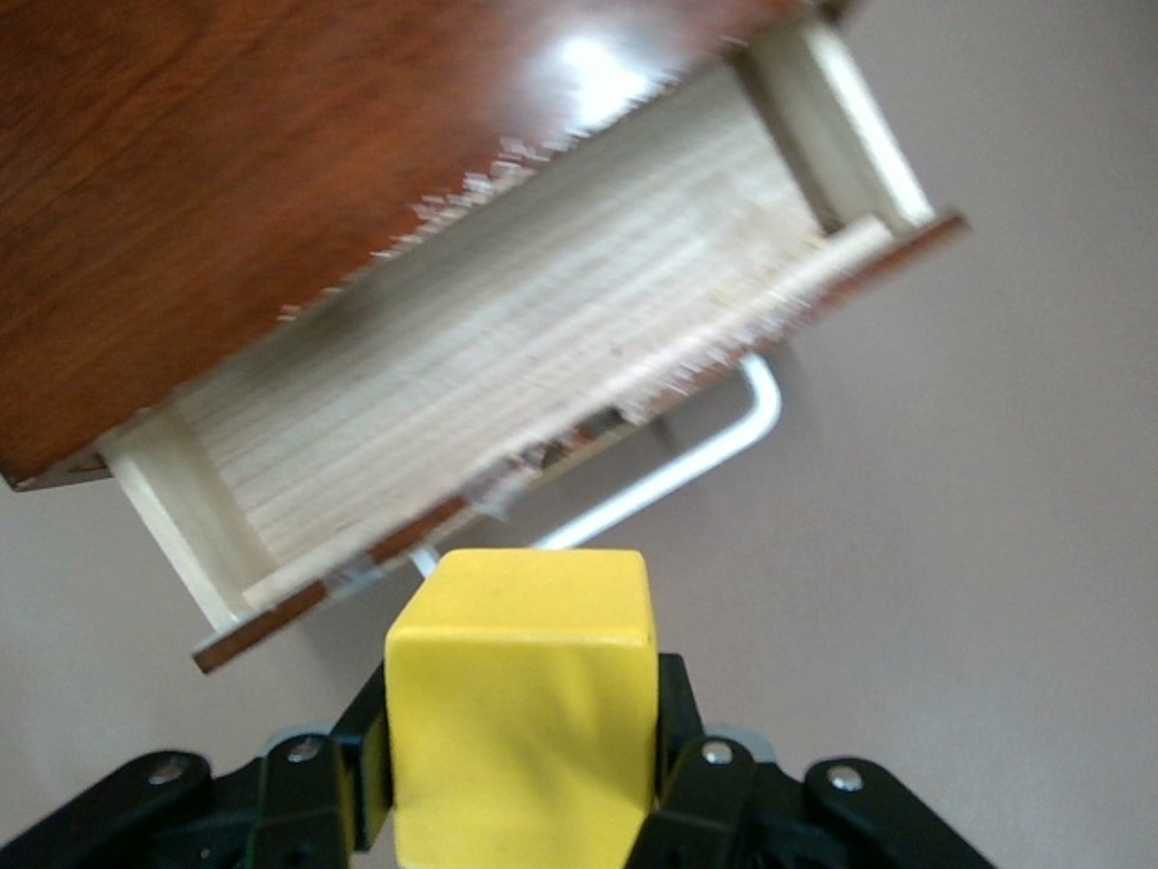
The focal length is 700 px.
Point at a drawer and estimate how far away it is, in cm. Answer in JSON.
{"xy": [525, 330], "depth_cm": 30.9}
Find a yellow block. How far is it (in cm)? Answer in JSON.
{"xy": [520, 656], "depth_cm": 13.5}
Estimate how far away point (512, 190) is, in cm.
30.3
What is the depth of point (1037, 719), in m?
0.456
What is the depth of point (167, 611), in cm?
44.7
